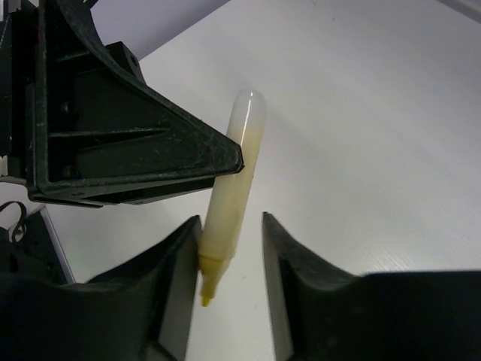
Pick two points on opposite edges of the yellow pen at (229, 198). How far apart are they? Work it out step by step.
Physical span ≈ 1.7 cm
Endpoints: (211, 194), (247, 202)
Span in pixels = √((247 - 211)² + (202 - 194)²) = 37 px
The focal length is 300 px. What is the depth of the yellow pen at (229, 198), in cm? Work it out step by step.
Depth = focal length × physical span / span in pixels = 300 × 1.7 / 37 = 13.8 cm
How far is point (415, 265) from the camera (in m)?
0.333
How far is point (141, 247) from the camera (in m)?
0.401
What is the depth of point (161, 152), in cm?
13.1
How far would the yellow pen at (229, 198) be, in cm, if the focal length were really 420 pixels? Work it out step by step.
Depth = focal length × physical span / span in pixels = 420 × 1.7 / 37 = 19.3 cm
